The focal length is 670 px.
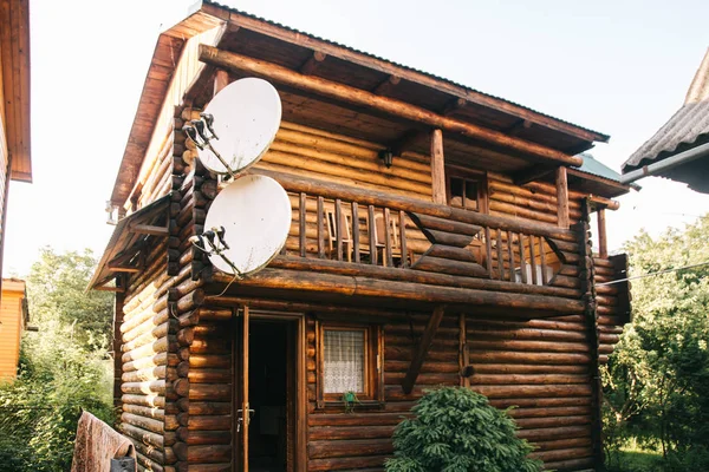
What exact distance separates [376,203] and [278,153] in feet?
7.33

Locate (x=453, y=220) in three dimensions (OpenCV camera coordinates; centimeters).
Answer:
(146, -24, 988)

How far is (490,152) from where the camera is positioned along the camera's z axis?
11797mm

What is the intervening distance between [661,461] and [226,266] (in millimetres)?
10844

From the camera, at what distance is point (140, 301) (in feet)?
39.5

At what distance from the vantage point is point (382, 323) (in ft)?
33.8

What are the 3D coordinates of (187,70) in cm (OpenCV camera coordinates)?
(-252, -250, 1009)

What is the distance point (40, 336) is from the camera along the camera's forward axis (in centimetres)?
2395

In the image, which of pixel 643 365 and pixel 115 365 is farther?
pixel 643 365

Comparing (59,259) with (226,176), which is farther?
(59,259)

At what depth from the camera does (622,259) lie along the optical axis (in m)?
14.4

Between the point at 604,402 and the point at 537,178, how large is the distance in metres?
7.77

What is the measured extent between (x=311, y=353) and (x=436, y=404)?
1.91 metres

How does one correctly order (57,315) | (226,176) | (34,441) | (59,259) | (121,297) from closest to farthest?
1. (226,176)
2. (34,441)
3. (121,297)
4. (57,315)
5. (59,259)

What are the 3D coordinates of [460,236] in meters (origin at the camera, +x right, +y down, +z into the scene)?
(1.56, 0.01, 9.84)

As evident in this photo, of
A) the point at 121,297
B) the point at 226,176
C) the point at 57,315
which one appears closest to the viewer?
the point at 226,176

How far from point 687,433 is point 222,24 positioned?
1295 centimetres

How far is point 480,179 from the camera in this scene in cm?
1279

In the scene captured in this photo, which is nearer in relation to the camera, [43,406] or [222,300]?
[222,300]

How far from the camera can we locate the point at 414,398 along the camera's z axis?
10.5 metres

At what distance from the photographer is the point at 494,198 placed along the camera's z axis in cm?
1288

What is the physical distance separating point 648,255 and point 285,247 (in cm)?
1733

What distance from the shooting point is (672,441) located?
15281 mm
